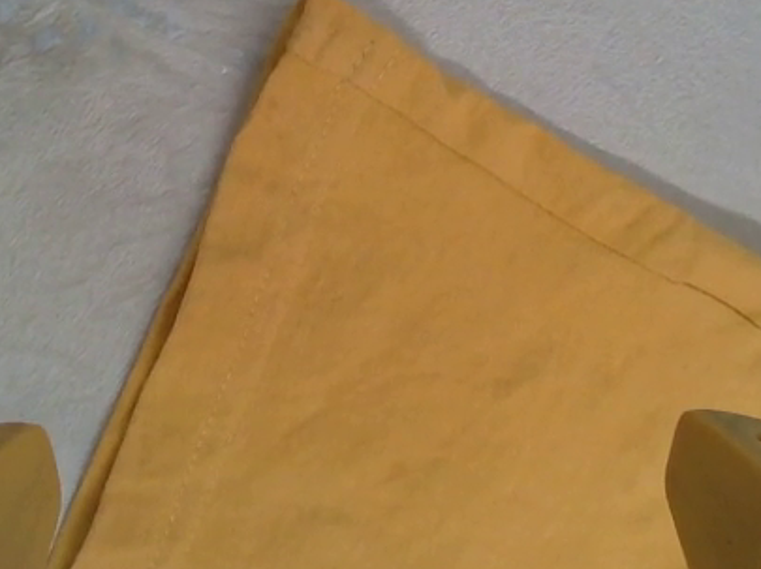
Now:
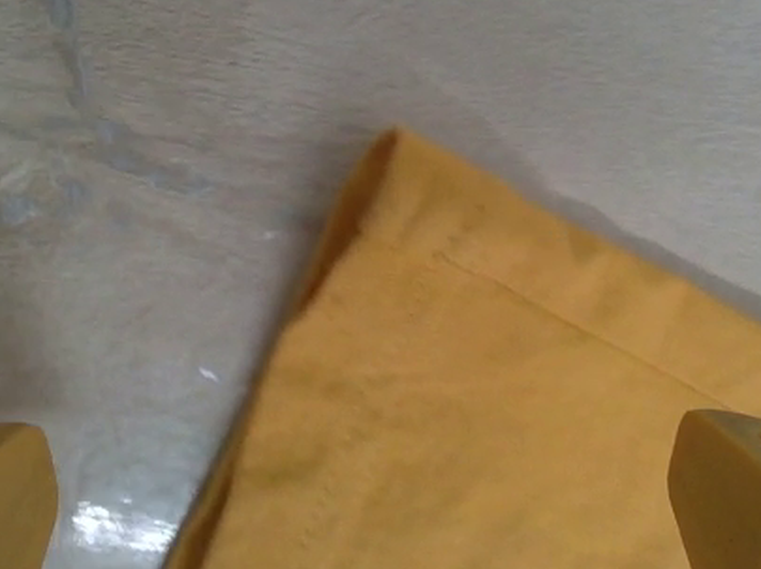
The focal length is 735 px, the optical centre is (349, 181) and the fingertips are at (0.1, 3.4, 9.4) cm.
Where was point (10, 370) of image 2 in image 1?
[36, 160]
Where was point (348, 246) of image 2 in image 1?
[279, 61]
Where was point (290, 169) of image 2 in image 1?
[239, 22]
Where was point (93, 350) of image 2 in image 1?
[96, 149]
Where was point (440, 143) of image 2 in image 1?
[345, 0]
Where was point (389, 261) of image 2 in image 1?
[309, 76]
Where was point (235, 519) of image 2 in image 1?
[201, 281]
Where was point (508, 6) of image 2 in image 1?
out of view
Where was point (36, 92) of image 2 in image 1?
out of view
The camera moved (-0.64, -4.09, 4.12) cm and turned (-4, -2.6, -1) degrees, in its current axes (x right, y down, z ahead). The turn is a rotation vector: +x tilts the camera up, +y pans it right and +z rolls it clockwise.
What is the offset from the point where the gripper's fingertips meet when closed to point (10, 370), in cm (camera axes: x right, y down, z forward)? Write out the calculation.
Same point in image 1: (36, 160)
Lens distortion: small
Corrected for the turn = (36, 160) rotated by (4, 2.6, 1) degrees = (74, 104)
Parallax in y = 104 - 370 = -266 px
Pixels from centre = 104 - 181 = -77 px
Depth = (focal length · move down - pixels from centre · move ahead) / parallax = (735 · (-4.09) - (-77) · 4.12) / (-266) = (-3006.15 - (-317.24)) / (-266) = -2688.91 / (-266) = 10.1 cm
Right of the camera = (x - centre x) · depth / focal length = (10 - 349) · 10.1 / 735 = -4.7 cm
Down from the camera = (y - centre y) · depth / focal length = (370 - 181) · 10.1 / 735 = 2.6 cm
From the fingertips = (right, down, depth) - fingertips = (-4.7, 2.6, 10.1) - (0.1, 3.4, 9.4) = (-4.8, -0.8, 0.7) cm
Between the fingers? maybe
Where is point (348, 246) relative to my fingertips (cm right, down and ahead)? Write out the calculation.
Same point in image 1: (279, 61)
Lens distortion: small
Corrected for the turn = (279, 61) rotated by (4, 2.6, 1) degrees = (314, 7)
Parallax in y = 7 - 246 = -239 px
Pixels from centre = 7 - 181 = -174 px
Depth = (focal length · move down - pixels from centre · move ahead) / parallax = (735 · (-4.09) - (-174) · 4.12) / (-239) = (-3006.15 - (-716.88)) / (-239) = -2289.27 / (-239) = 9.6 cm
Right of the camera = (x - centre x) · depth / focal length = (348 - 349) · 9.6 / 735 = 0.0 cm
Down from the camera = (y - centre y) · depth / focal length = (246 - 181) · 9.6 / 735 = 0.8 cm
From the fingertips = (right, down, depth) - fingertips = (0.0, 0.8, 9.6) - (0.1, 3.4, 9.4) = (-0.1, -2.6, 0.2) cm
Between the fingers? no
